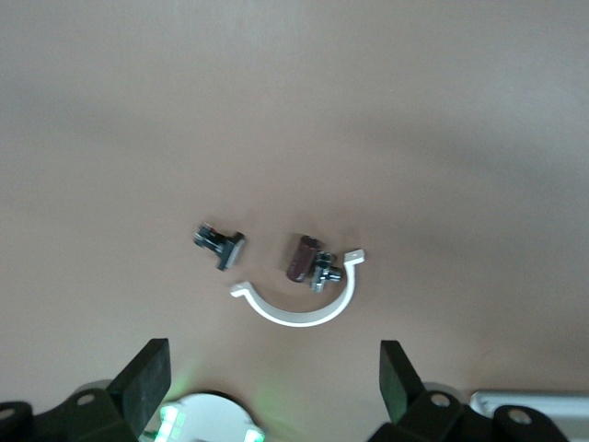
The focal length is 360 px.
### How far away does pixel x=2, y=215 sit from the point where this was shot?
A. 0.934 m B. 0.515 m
B

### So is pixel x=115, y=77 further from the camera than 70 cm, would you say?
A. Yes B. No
B

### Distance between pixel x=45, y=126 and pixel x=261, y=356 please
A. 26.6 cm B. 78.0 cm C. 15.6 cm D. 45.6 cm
D

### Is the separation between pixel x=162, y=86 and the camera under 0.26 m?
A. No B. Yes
A

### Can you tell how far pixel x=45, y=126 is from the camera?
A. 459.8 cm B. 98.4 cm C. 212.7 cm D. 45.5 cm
D

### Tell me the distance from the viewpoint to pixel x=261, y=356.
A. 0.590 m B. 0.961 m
A

